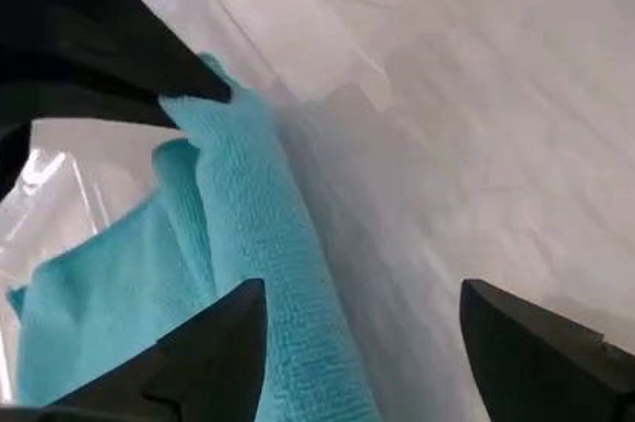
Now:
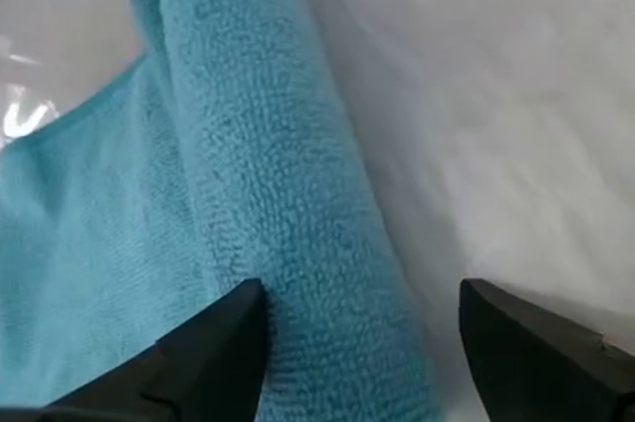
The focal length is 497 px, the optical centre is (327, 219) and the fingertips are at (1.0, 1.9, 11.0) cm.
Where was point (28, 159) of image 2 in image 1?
[58, 274]
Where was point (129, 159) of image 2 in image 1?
[144, 278]
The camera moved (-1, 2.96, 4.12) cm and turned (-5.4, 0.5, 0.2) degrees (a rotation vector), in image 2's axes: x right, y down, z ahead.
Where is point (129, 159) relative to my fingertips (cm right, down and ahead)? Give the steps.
Match in image 1: (144, 278)
Lens distortion: small
Corrected for the turn = (144, 278) rotated by (5.4, -0.5, -0.2) degrees = (140, 232)
Disparity in y = 232 − 159 = 73 px
Pixels from centre = 232 − 219 = 13 px
Depth = (focal length × move down − pixels from centre × move ahead) ÷ disparity = (497 × 2.96 − 13 × 4.12) ÷ 73 = (1471.12 − 53.56) ÷ 73 = 1417.56 ÷ 73 = 19.4 cm
Right of the camera = (x − centre x) × depth ÷ focal length = (129 − 327) × 19.4 ÷ 497 = -7.7 cm
Down from the camera = (y − centre y) × depth ÷ focal length = (159 − 219) × 19.4 ÷ 497 = -2.3 cm
From the fingertips = (right, down, depth) − fingertips = (-7.7, -2.3, 19.4) − (1.0, 1.9, 11.0) = (-8.7, -4.2, 8.4) cm
Between the fingers? no
